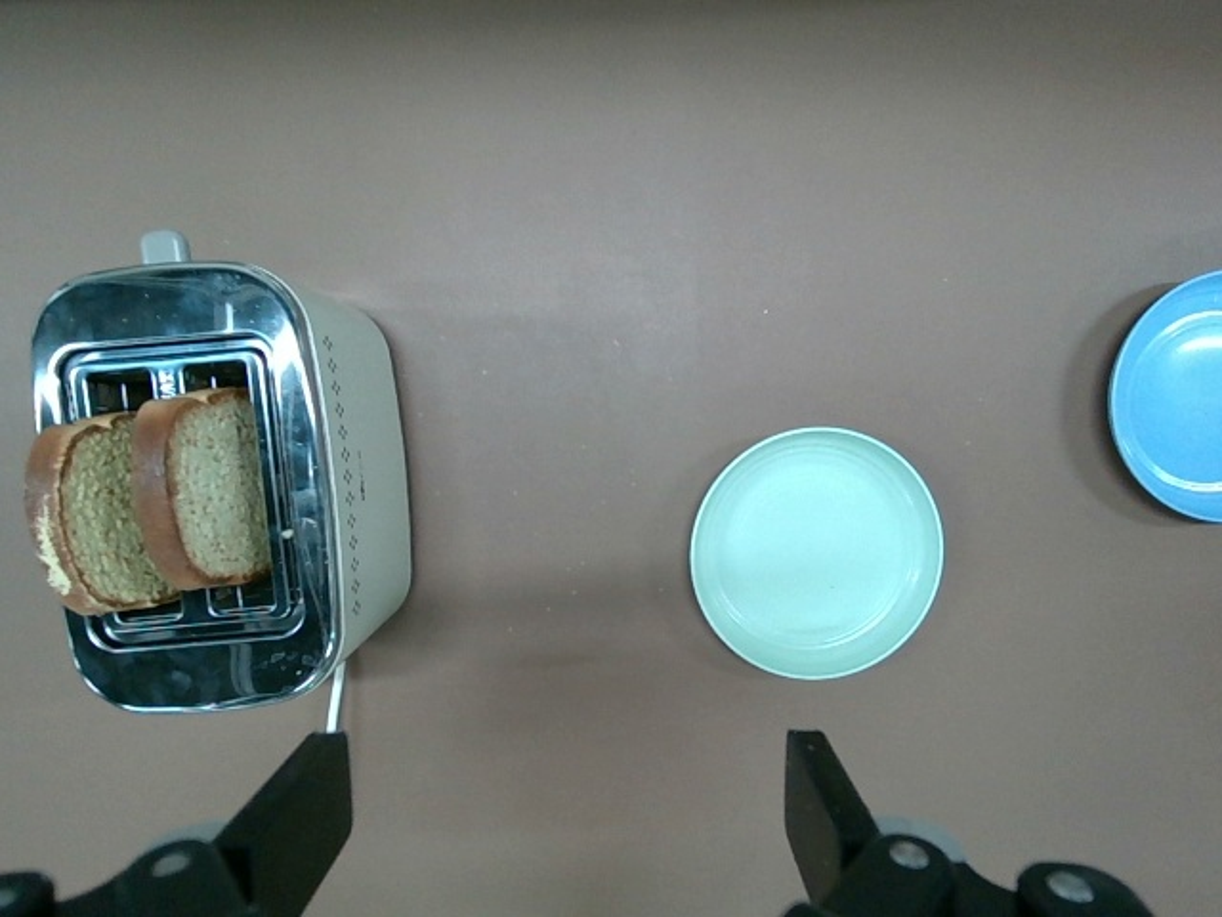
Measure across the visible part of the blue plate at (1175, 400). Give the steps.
Actual size ~ 16.5 cm
Edges: (1164, 293), (1164, 505)
Apparent size = 505 - 293 = 212 px
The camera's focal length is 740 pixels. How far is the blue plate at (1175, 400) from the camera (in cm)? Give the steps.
Depth = focal length * actual size / apparent size = 740 * 16.5 / 212 = 57.6 cm
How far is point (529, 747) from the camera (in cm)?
60.3
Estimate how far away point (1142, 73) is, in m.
0.576
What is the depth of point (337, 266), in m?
0.573
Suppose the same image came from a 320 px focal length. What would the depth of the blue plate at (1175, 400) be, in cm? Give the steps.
Depth = focal length * actual size / apparent size = 320 * 16.5 / 212 = 24.9 cm
